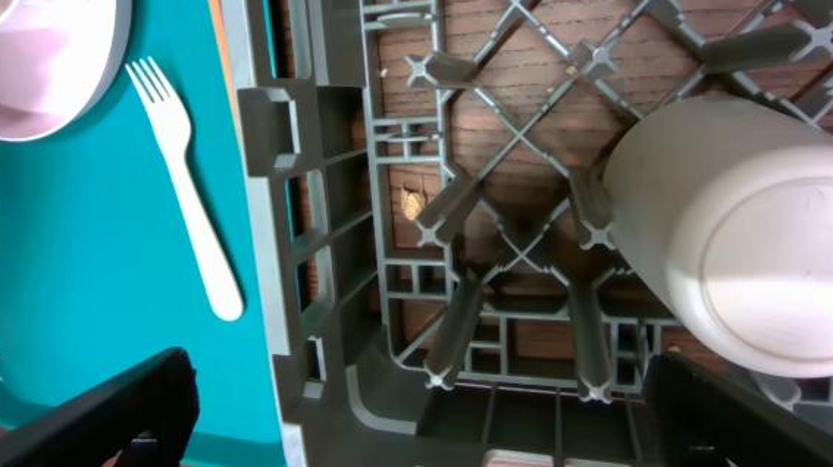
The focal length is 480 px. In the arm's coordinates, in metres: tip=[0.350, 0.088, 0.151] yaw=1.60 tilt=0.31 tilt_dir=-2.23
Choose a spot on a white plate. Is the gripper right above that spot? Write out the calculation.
White plate: at (34, 75)
Where the gripper would land: (492, 206)
Gap right in the image: about -0.287 m
Gap up in the image: about 0.062 m
Image right, in the arm's axes = (cos(yaw), sin(yaw)) = (cos(1.60), sin(1.60)) = (-0.029, 1.000)
Image up, in the arm's axes = (-sin(yaw), cos(yaw)) = (-1.000, -0.029)
Move = gap right * image right + gap up * image up = -0.287 * (-0.029, 1.000) + 0.062 * (-1.000, -0.029) = (-0.054, -0.289) m
Goal = tip + move = (0.350, 0.088) + (-0.054, -0.289) = (0.296, -0.201) m
Length of the move = sqrt((-0.054)^2 + (-0.289)^2) = 0.294 m
Lined up (within 0.02 m)? 0.294 >= 0.02, so no
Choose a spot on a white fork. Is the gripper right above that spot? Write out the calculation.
White fork: at (165, 107)
Where the gripper would land: (492, 206)
Gap right in the image: about -0.189 m
Gap up in the image: about 0.044 m
Image right, in the arm's axes = (cos(yaw), sin(yaw)) = (cos(1.60), sin(1.60)) = (-0.029, 1.000)
Image up, in the arm's axes = (-sin(yaw), cos(yaw)) = (-1.000, -0.029)
Move = gap right * image right + gap up * image up = -0.189 * (-0.029, 1.000) + 0.044 * (-1.000, -0.029) = (-0.039, -0.190) m
Goal = tip + move = (0.350, 0.088) + (-0.039, -0.190) = (0.311, -0.102) m
Length of the move = sqrt((-0.039)^2 + (-0.190)^2) = 0.194 m
Lined up (within 0.02 m)? 0.194 >= 0.02, so no
